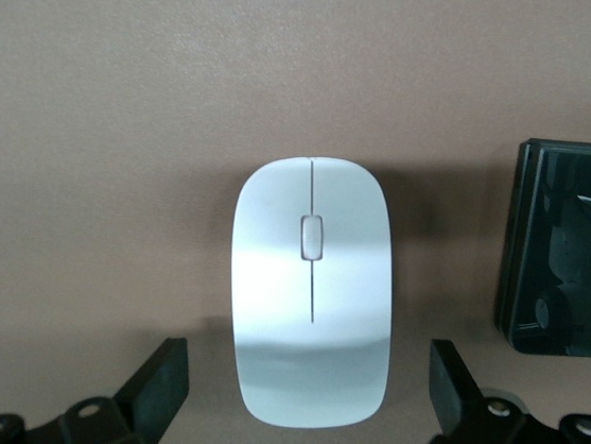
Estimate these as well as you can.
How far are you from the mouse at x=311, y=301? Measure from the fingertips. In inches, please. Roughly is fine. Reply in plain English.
The mouse at x=311, y=301 sits 1 in from the gripper's fingertips.
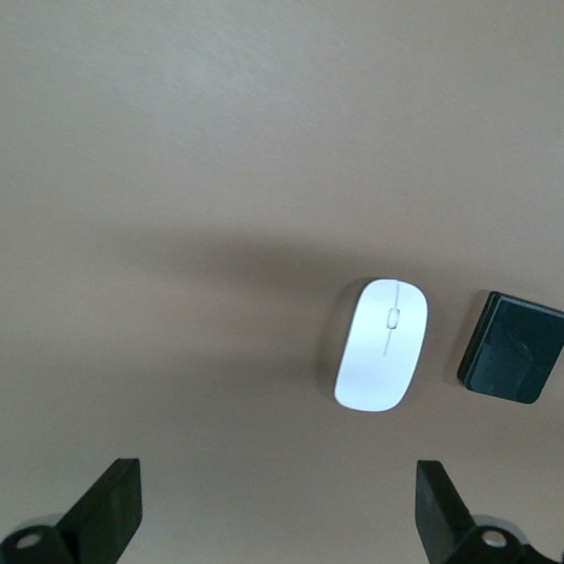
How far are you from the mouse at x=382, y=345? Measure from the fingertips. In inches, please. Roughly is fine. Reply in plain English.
The mouse at x=382, y=345 sits 8 in from the gripper's fingertips.
